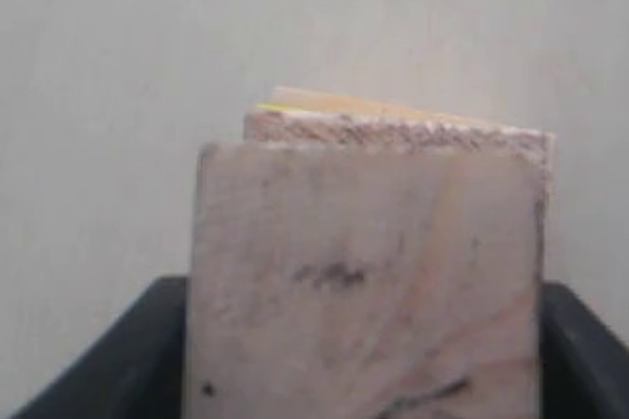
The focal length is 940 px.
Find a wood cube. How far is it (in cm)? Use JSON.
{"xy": [360, 343], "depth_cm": 9.9}
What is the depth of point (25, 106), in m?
0.343
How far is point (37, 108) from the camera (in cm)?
34.3
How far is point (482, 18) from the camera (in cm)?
34.2
